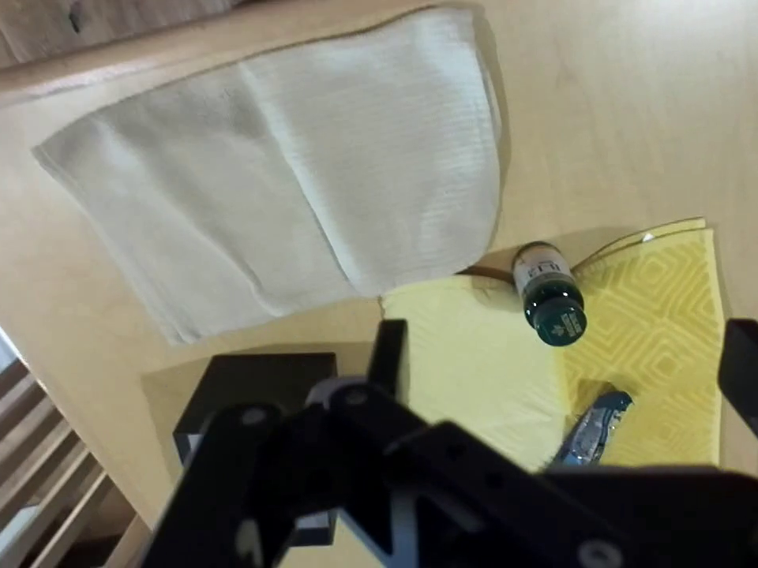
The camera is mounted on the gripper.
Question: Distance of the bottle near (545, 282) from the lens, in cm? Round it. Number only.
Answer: 47

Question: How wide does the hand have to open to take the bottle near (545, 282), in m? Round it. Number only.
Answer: 0.05

